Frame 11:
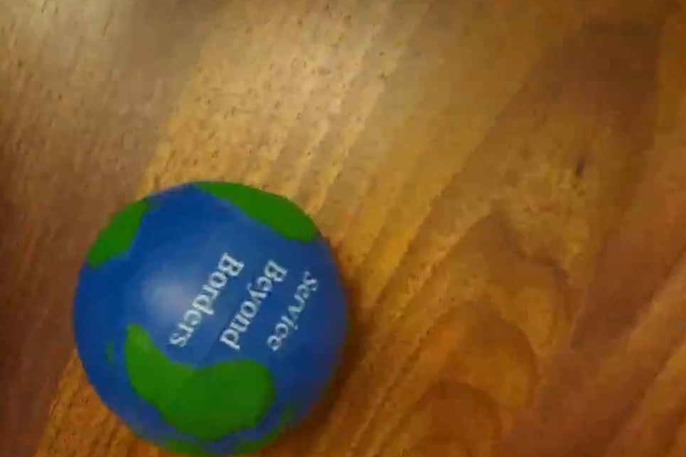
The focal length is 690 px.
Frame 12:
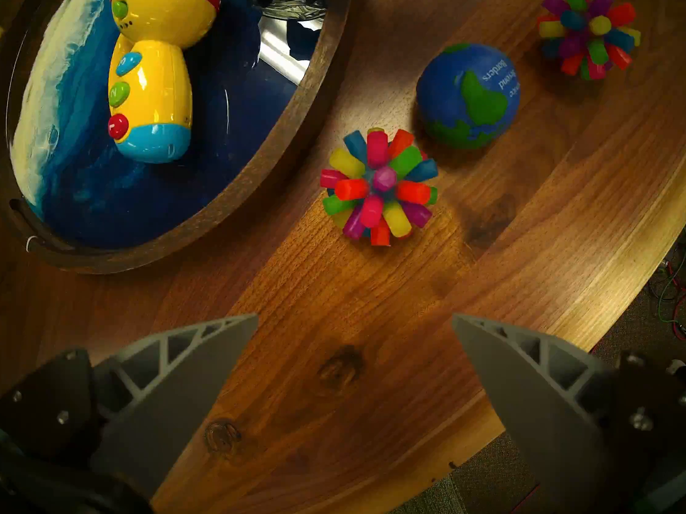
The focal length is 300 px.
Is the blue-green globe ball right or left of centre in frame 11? left
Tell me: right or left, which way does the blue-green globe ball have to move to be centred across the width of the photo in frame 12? left
